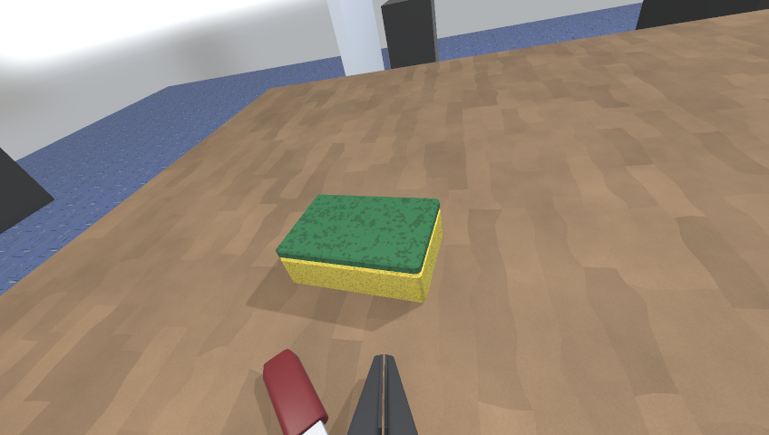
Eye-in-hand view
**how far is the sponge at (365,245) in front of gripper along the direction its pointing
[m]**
0.038 meters.

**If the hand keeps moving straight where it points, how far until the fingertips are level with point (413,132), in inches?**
8.8 inches.

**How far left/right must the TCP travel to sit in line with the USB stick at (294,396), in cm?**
Left by 3.9 centimeters.

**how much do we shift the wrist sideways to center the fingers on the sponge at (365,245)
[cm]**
Left by 1.0 centimeters.

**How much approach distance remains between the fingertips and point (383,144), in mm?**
213 millimeters.

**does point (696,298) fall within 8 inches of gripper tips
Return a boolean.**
True

